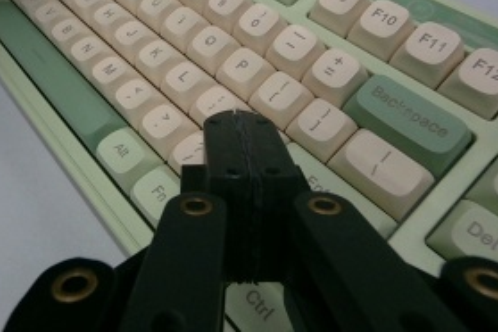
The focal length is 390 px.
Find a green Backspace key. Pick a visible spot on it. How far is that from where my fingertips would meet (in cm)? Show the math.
Where the fingertips would meet: pixel (231, 140), depth: about 11.2 cm
Green Backspace key: pixel (406, 118), depth: about 12.3 cm
Forward = object depth - fingertip depth = 12.3 - 11.2 = 1.1 cm
Right of the fingertips: about 5.6 cm
Down from the fingertips: about -0.6 cm
Distance = sqrt(forward^2 + right^2 + down^2) = sqrt(1.1^2 + 5.6^2 + (-0.6)^2) = 5.7 cm
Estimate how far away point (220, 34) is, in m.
0.161
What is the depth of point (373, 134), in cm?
12.5
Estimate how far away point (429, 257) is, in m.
0.109
